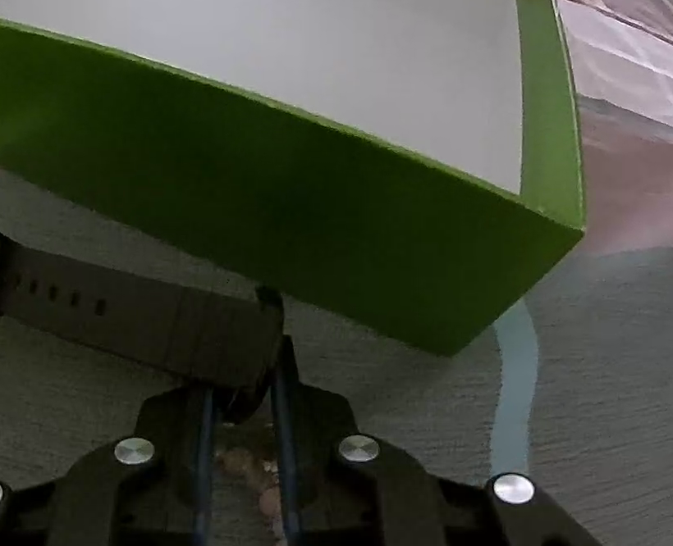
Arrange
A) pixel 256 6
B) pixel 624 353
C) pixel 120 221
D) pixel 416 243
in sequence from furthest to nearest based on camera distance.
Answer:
pixel 256 6
pixel 624 353
pixel 120 221
pixel 416 243

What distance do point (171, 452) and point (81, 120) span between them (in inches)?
3.60

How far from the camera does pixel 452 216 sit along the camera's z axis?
0.108 m

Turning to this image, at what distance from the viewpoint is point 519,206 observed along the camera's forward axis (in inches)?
3.93

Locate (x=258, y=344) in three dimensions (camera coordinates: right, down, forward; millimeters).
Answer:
(-16, 15, 103)

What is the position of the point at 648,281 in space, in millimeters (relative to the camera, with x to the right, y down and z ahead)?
(148, 8, 205)

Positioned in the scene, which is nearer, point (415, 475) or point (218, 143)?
point (415, 475)

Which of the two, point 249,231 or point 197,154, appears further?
point 249,231

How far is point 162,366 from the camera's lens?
101 mm

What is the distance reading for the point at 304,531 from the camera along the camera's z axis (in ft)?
0.227

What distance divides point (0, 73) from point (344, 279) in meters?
0.116

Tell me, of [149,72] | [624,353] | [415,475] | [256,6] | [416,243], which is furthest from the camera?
[256,6]

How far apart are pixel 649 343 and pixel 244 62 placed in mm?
218

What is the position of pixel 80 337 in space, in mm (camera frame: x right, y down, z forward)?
(-57, 16, 104)

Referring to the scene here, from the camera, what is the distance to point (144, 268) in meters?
0.153

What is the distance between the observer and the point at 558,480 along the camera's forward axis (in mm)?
149

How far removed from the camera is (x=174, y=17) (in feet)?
0.710

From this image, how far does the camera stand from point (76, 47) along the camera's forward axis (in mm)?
96

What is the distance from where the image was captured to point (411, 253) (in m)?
0.123

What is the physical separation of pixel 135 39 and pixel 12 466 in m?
0.189

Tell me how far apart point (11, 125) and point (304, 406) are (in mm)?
126

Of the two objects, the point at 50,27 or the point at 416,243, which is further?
the point at 50,27
